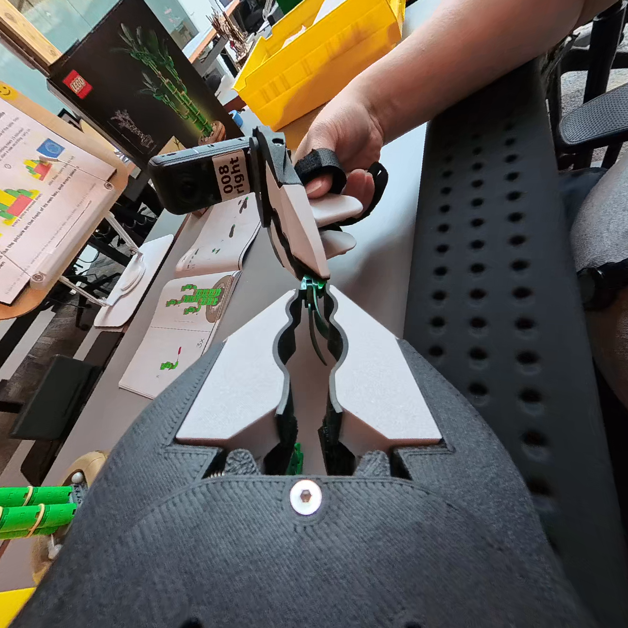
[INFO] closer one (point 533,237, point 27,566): point 533,237
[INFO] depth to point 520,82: 24.8 centimetres
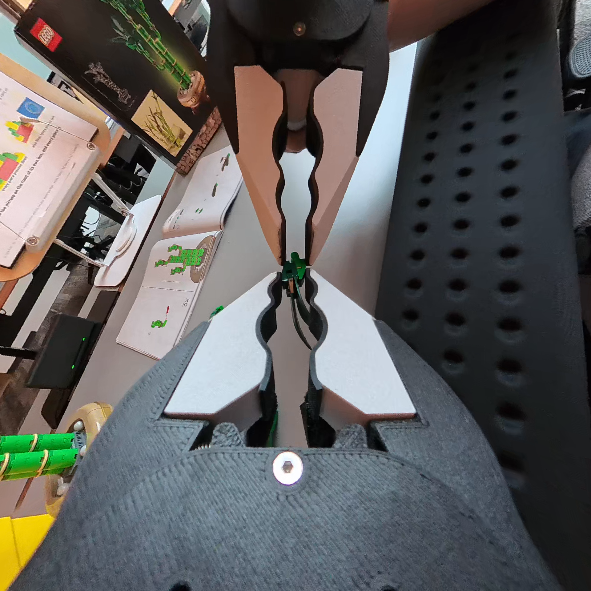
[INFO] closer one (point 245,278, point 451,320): point 451,320
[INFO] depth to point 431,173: 18.6 centimetres
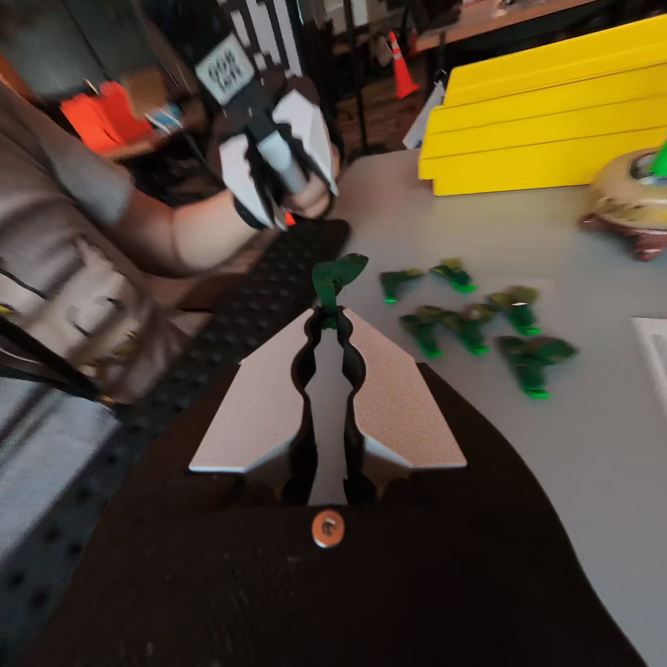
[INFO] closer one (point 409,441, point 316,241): point 409,441
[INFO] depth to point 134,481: 6.1 centimetres
